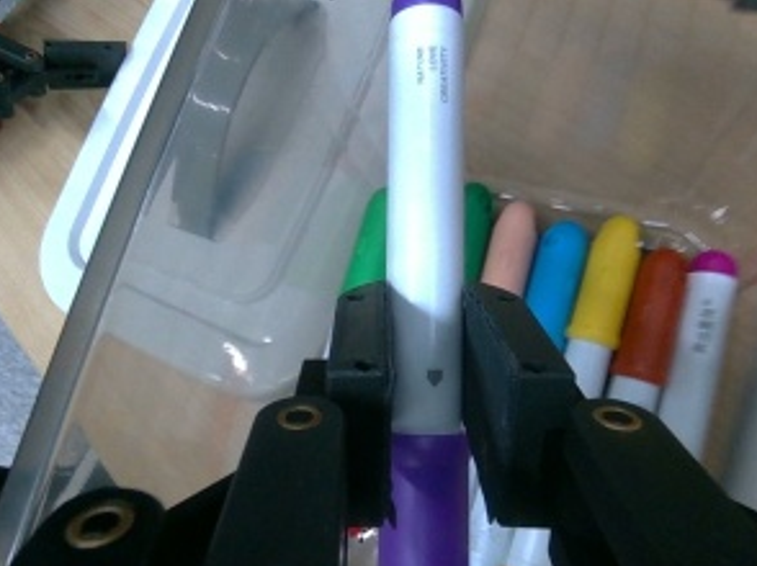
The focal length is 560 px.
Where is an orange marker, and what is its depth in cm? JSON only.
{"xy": [644, 351], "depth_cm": 18.6}
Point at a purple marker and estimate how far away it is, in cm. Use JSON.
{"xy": [426, 549], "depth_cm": 9.2}
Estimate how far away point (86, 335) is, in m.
0.12
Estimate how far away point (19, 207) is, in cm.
30.8
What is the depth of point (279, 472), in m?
0.06
